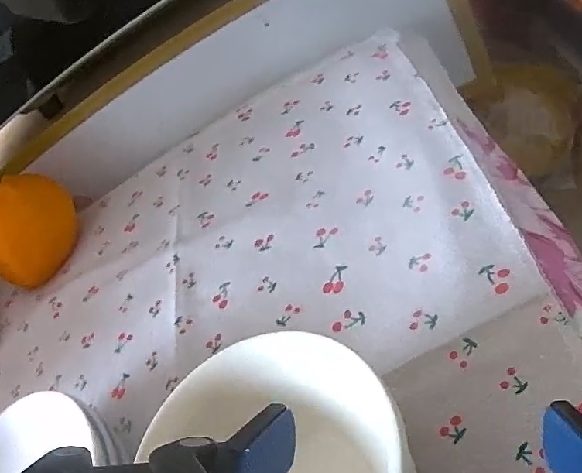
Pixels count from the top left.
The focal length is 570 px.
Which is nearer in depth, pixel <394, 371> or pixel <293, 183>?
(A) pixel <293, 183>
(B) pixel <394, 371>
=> B
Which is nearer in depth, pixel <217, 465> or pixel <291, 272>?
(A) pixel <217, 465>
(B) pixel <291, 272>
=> A
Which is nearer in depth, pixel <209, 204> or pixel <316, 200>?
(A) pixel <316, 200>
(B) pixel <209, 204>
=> A
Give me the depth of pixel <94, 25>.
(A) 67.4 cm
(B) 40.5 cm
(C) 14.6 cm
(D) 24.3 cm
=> B
